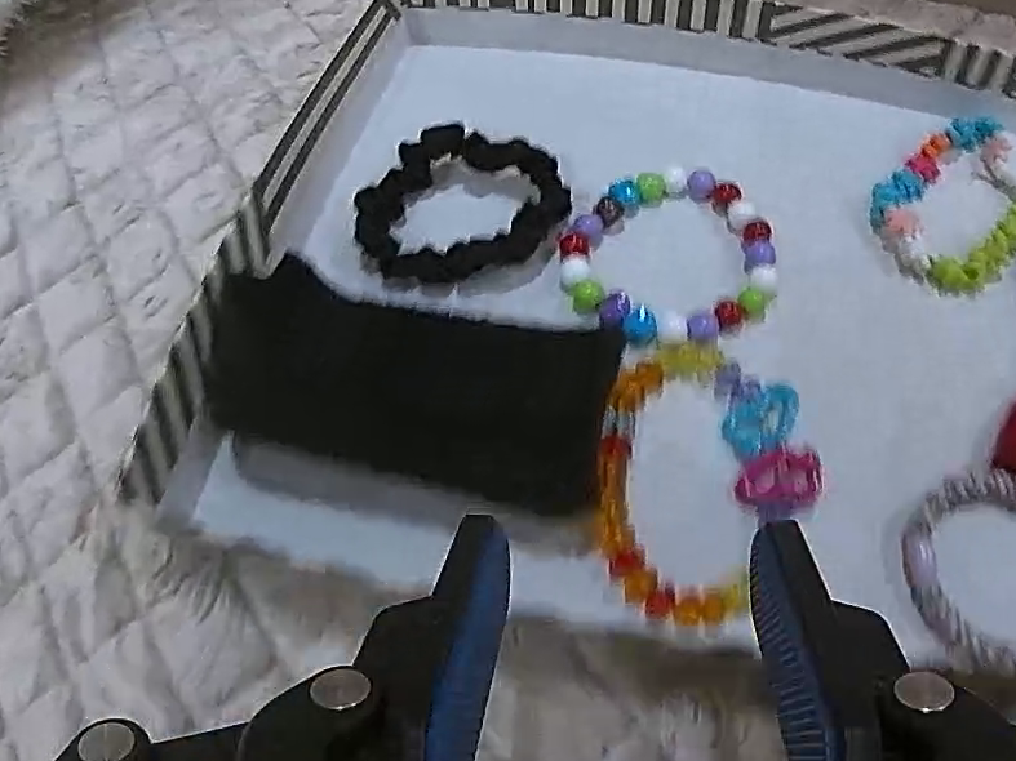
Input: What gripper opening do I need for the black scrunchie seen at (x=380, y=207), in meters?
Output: Around 0.067 m
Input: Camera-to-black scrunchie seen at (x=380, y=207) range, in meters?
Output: Around 0.243 m
